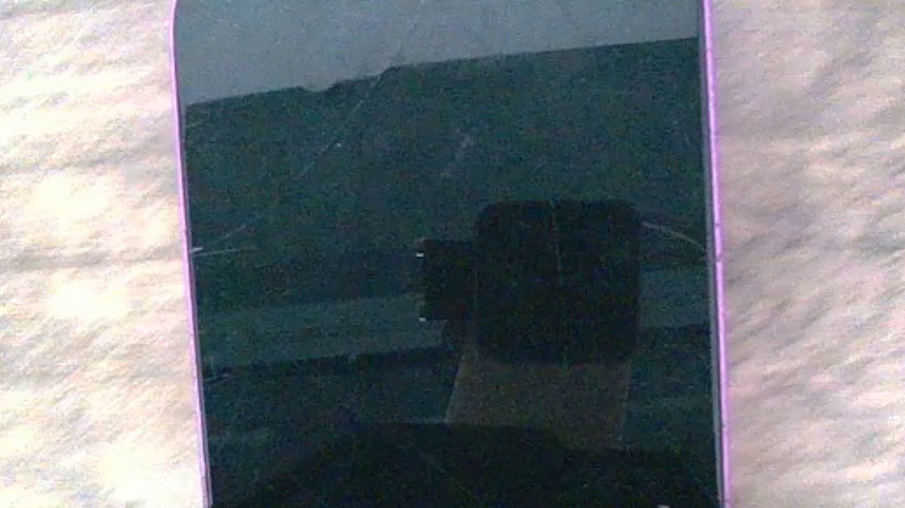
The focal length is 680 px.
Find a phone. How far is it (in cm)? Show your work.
Position in the image: (444, 114)
Edge pixels: (196, 345), (717, 317)
Apparent span = √((717 − 196)² + (345 − 317)²) = 522 px
Real span ≈ 6.8 cm
Depth = focal length × real span ÷ apparent span = 680 × 6.8 ÷ 522 = 8.9 cm
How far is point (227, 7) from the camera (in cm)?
9.0
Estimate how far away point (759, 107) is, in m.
0.095
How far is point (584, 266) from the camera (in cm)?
8.6
